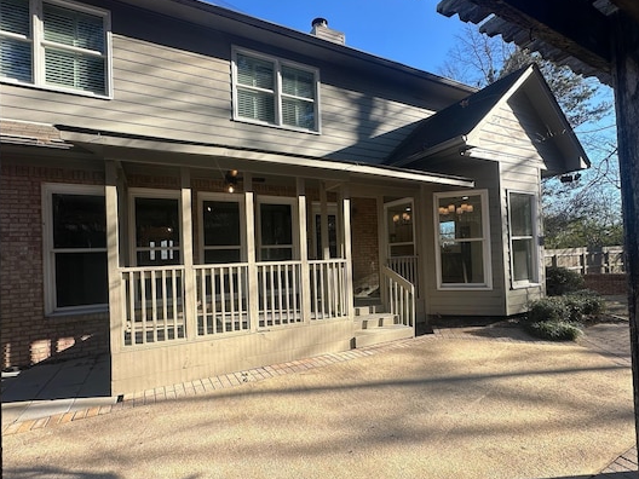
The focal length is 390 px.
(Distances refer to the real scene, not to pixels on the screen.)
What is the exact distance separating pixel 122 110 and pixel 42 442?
5435 mm

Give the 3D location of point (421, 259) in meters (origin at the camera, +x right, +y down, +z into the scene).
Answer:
(2.28, 0.46, 8.86)

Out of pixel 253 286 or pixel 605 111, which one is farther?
pixel 605 111

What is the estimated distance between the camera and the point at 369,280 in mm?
10214

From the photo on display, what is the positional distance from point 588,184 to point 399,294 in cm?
1567

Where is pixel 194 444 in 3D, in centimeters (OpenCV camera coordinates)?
(-112, 184, 339)

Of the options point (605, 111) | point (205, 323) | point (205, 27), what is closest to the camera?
point (205, 323)

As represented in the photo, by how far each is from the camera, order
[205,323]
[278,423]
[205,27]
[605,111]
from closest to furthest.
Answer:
1. [278,423]
2. [205,323]
3. [205,27]
4. [605,111]

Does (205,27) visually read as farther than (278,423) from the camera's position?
Yes

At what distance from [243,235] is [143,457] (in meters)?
5.23

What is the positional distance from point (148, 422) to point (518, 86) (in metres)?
9.26

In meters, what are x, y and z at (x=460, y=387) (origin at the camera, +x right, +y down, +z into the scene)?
(1.69, 1.80, 4.71)

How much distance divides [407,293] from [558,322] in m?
2.76

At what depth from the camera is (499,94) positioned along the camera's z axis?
8529mm

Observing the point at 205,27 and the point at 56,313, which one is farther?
the point at 205,27

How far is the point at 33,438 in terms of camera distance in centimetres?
354

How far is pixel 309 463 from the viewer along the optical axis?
304cm

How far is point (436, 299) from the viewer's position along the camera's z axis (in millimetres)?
8582

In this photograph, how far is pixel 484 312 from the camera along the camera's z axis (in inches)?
322

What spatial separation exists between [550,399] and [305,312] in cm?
341

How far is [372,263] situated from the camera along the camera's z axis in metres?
10.2

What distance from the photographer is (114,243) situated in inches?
187

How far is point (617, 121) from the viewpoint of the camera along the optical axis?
209 centimetres
